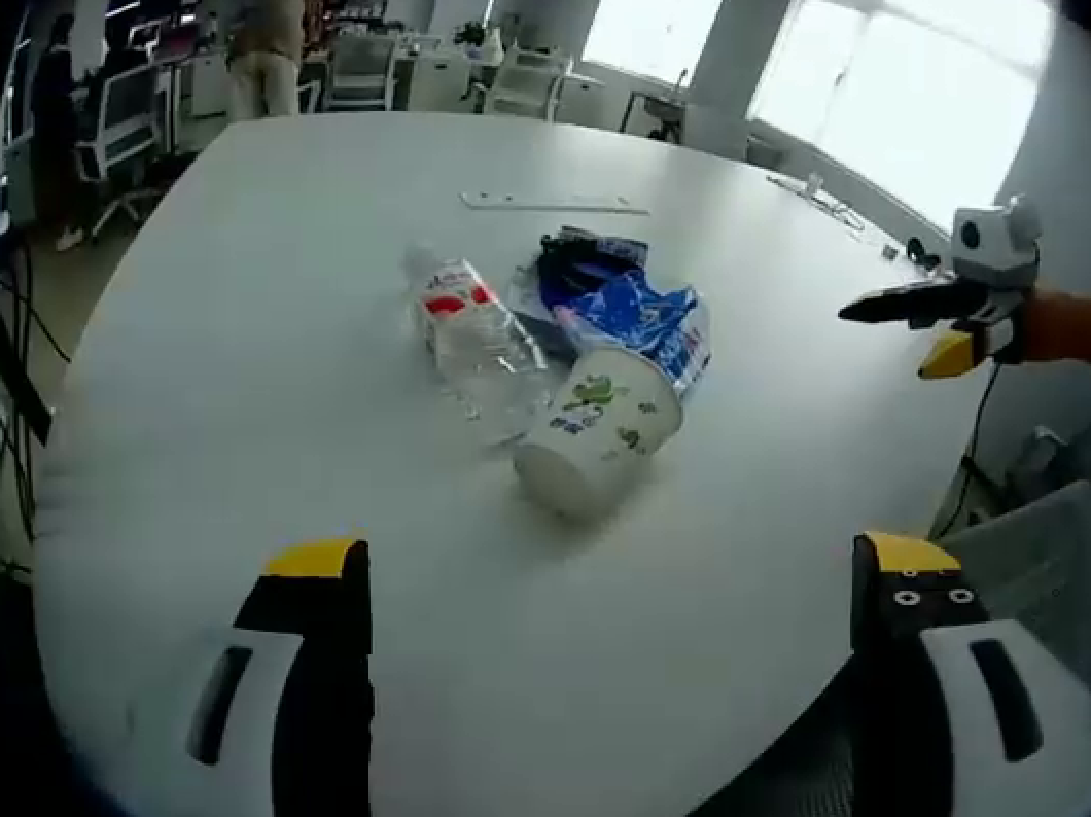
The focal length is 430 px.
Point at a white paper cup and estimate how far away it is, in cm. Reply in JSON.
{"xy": [614, 410], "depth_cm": 21.8}
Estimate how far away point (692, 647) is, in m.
0.181
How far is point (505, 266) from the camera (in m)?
0.404
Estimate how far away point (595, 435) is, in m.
0.207
